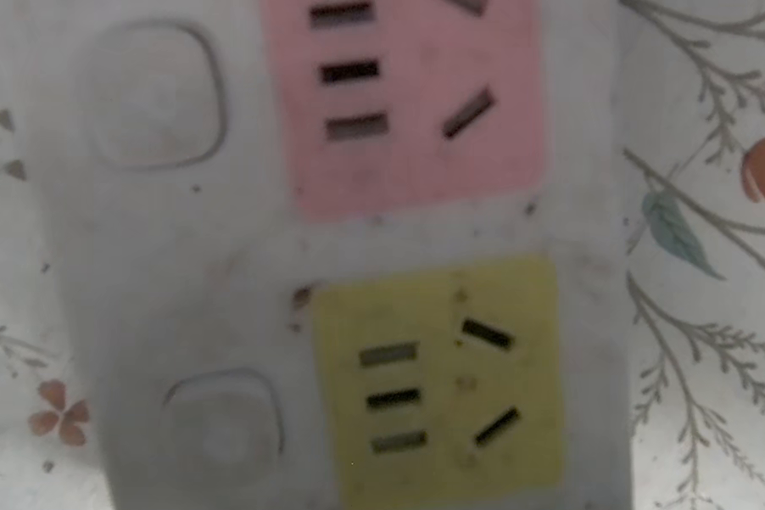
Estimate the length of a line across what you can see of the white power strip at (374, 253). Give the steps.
Actual size ~ 7.4 cm
Edges: (57, 264), (620, 246)
Size in pixels = sqrt((620 - 57)**2 + (264 - 246)**2) = 563 px
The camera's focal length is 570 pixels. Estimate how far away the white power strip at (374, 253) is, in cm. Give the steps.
Distance from the camera = focal length * actual size / size in pixels = 570 * 7.4 / 563 = 7.5 cm
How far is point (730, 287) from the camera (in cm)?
11.6
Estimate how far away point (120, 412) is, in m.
0.08
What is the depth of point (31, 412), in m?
0.11
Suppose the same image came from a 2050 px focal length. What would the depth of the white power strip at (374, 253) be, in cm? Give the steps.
Distance from the camera = focal length * actual size / size in pixels = 2050 * 7.4 / 563 = 26.9 cm
